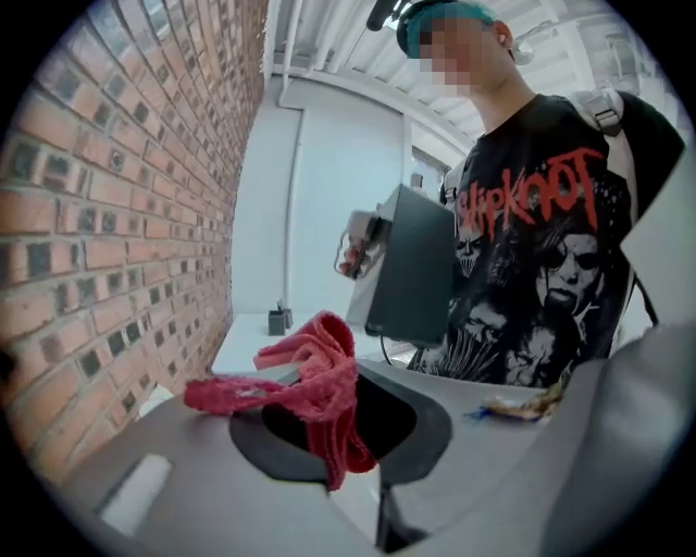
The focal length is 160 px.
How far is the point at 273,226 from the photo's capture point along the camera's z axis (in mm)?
1047

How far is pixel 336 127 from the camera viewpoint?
1.060 metres

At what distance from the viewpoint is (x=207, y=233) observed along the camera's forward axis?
0.596m

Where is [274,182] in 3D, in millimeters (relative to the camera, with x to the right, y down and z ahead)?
(-529, -661, 997)

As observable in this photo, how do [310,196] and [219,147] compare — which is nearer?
[219,147]

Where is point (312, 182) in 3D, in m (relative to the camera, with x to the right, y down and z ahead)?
(-0.273, -0.686, 1.080)

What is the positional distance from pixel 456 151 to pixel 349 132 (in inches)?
56.21

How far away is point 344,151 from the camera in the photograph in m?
1.120

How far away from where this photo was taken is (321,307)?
1.254 m

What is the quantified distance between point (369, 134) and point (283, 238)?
3.845 feet

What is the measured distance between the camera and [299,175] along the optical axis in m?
1.039

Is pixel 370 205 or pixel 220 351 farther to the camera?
pixel 370 205

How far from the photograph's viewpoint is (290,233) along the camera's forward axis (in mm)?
1084

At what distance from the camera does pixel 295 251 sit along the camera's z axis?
1117 millimetres

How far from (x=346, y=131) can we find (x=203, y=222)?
1.264m

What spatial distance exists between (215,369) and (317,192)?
1187 millimetres

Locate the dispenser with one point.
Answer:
(411, 268)

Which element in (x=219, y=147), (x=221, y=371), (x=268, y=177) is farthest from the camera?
(x=268, y=177)
